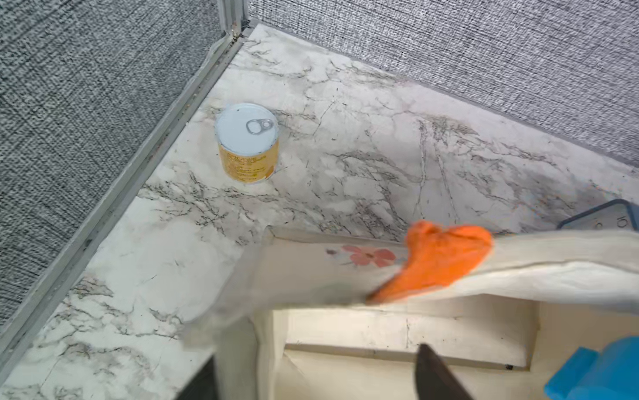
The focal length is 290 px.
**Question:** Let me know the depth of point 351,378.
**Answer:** The depth is 29.2 cm.

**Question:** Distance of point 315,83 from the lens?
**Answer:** About 48.2 cm from the camera.

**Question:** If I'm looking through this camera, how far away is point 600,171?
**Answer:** Roughly 50.3 cm.

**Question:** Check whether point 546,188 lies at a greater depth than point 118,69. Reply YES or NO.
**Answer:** YES.

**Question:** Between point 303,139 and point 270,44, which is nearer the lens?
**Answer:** point 303,139

